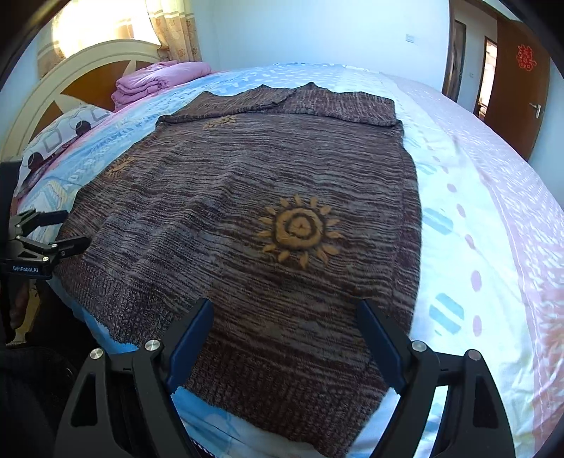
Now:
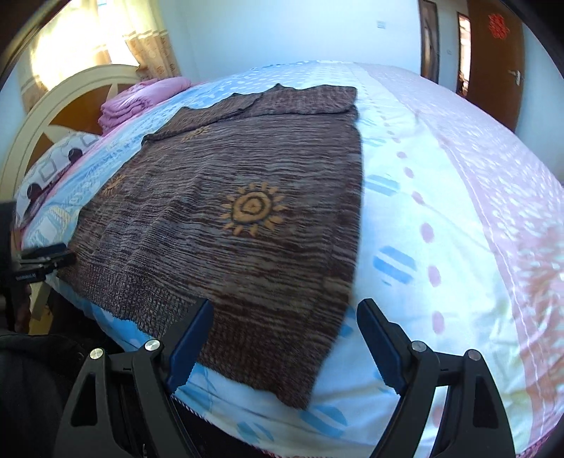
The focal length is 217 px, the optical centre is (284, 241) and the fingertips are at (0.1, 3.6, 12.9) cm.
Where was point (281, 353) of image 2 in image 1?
[329, 408]
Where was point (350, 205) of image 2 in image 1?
[411, 242]
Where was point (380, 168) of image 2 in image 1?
[434, 201]
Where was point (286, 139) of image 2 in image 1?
[332, 147]
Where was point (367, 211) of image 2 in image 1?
[426, 251]
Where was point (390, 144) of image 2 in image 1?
[440, 173]
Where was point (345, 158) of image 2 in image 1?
[401, 183]
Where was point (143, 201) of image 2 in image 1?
[154, 194]
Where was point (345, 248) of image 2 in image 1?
[405, 295]
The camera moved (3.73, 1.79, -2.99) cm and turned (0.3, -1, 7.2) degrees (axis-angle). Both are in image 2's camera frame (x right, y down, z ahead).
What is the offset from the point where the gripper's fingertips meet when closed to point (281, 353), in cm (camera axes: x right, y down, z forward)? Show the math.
Match in image 1: (329, 408)
Lens distortion: too large to triangulate
Estimated depth ≈ 11.7 cm
Right of the camera ≈ -0.2 cm
Down from the camera ≈ 6.6 cm
Offset = (right, down, depth) - fingertips = (-0.2, 6.6, 11.7) - (0.1, 3.6, 12.9) = (-0.3, 3.0, -1.2) cm
Between the fingers? no
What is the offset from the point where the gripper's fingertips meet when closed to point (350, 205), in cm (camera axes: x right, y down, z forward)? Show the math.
Match in image 1: (411, 242)
Lens distortion: too large to triangulate
Estimated depth ≈ 15.7 cm
Right of the camera ≈ 5.0 cm
Down from the camera ≈ -2.8 cm
Offset = (right, down, depth) - fingertips = (5.0, -2.8, 15.7) - (0.1, 3.6, 12.9) = (4.9, -6.4, 2.8) cm
Between the fingers? no
